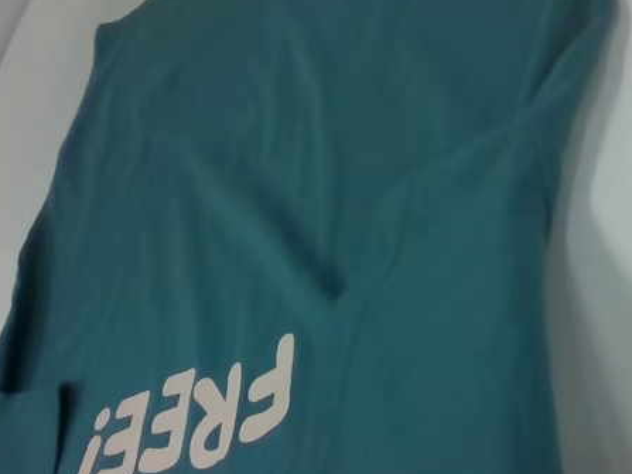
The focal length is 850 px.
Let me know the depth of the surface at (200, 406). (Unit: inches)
16.1
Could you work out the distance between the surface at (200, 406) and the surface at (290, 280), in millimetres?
75
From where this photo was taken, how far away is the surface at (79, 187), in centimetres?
70.6
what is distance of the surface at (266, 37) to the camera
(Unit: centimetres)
57.2
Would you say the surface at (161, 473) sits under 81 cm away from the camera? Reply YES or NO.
YES
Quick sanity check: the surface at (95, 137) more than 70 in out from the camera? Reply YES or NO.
NO
